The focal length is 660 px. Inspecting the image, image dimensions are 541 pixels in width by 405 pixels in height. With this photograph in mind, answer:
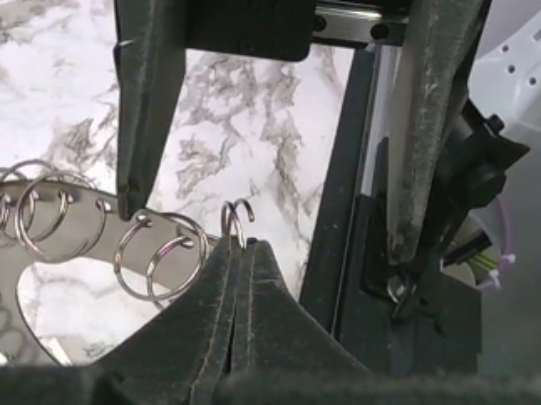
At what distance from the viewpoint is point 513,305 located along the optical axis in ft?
1.95

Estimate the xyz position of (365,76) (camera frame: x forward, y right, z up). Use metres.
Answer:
(0.744, 0.109, 0.145)

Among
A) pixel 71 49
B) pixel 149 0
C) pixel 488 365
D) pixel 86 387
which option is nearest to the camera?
pixel 86 387

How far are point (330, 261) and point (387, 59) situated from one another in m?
0.34

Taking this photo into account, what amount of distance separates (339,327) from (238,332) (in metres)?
0.43

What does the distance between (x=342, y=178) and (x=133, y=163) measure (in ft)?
1.57

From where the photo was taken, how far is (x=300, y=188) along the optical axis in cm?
58.4

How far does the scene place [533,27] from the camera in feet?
1.53

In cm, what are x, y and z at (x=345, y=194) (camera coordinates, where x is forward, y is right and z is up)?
(60.5, 6.9, 0.8)

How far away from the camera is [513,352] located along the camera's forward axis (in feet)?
1.84

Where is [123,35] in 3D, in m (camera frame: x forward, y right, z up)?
(0.147, -0.033, 0.038)

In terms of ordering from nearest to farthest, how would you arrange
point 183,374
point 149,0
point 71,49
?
point 183,374 < point 149,0 < point 71,49

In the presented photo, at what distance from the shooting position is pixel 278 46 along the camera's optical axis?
20.4 cm

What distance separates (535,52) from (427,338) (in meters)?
0.23

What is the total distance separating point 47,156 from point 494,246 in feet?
1.37

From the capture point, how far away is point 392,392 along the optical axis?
0.03m

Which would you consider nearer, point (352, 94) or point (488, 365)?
point (488, 365)

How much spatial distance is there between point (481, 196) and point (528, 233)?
19.4 centimetres

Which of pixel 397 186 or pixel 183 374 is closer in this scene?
pixel 183 374

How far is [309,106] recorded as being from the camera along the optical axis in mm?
664

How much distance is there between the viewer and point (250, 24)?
199mm

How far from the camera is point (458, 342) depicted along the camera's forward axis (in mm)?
540

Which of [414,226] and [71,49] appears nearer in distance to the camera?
[414,226]
